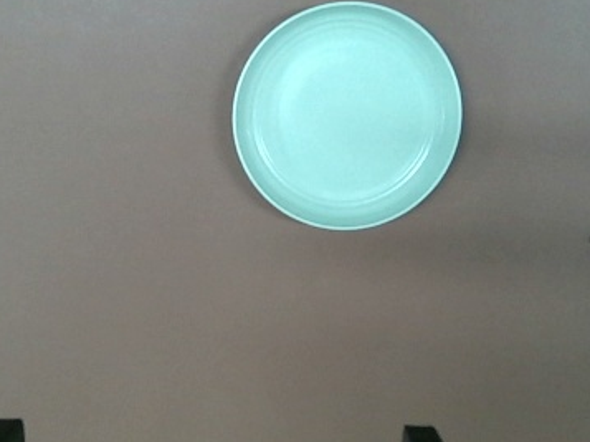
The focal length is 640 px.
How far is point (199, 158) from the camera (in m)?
0.603
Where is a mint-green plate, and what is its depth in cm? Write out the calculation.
Pixel: (346, 116)
Edges: (233, 115), (460, 115)
Apparent span = 460 − 233 = 227 px
True span ≈ 19.8 cm
Depth = focal length × true span ÷ apparent span = 640 × 19.8 ÷ 227 = 55.8 cm
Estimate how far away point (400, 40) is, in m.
0.556
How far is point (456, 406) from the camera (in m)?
0.657
